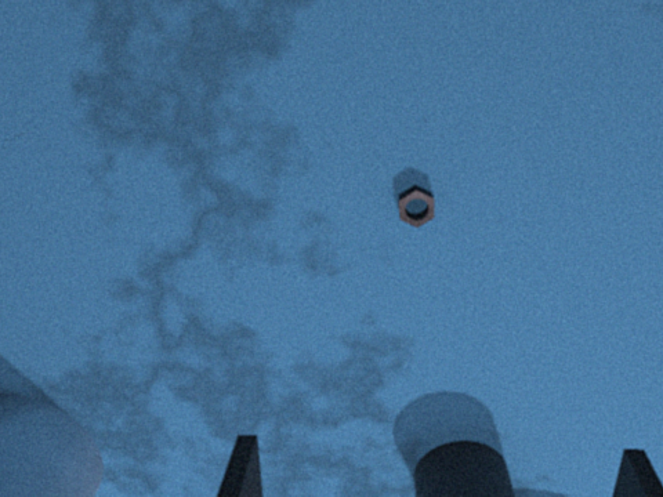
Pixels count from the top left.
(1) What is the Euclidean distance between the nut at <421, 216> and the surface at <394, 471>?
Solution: approx. 13.6 centimetres
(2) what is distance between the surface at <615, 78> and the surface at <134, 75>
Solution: approx. 16.3 centimetres
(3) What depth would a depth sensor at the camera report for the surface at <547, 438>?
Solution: approx. 27.1 centimetres
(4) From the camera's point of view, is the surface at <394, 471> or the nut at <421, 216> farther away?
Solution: the surface at <394, 471>
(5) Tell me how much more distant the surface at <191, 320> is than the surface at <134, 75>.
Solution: approx. 4.5 centimetres
